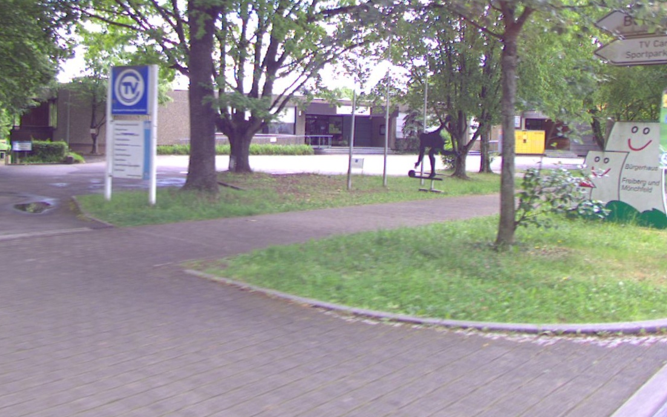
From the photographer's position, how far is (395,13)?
7.93m

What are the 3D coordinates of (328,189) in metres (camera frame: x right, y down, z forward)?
(-0.16, -0.55, 17.99)

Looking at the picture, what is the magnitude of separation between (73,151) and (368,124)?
25091 millimetres

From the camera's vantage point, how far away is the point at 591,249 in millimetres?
8318

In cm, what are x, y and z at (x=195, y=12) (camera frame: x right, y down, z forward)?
(-276, -378, 1153)

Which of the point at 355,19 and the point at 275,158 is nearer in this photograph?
the point at 355,19

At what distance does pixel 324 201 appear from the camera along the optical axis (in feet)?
48.0

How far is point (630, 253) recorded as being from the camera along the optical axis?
7903 mm

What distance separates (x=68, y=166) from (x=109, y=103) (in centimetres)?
1557

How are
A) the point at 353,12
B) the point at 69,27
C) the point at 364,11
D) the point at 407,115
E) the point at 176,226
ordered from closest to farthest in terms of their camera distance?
the point at 353,12 < the point at 364,11 < the point at 176,226 < the point at 69,27 < the point at 407,115

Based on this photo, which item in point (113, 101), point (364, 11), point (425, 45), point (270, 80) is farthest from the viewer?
point (425, 45)

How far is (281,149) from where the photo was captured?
42.7 meters

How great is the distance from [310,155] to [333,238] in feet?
105

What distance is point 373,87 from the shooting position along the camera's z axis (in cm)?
2689

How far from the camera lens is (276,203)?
13800 millimetres

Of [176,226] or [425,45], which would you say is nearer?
[176,226]

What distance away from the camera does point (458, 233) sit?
8.33m

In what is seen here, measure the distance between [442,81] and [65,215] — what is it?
2051 cm

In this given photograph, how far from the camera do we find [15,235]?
329 inches

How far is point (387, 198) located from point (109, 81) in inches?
301

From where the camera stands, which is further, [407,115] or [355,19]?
[407,115]

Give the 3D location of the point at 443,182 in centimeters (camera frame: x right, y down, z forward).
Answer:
(411, -101, 2378)

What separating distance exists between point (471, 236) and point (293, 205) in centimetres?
576
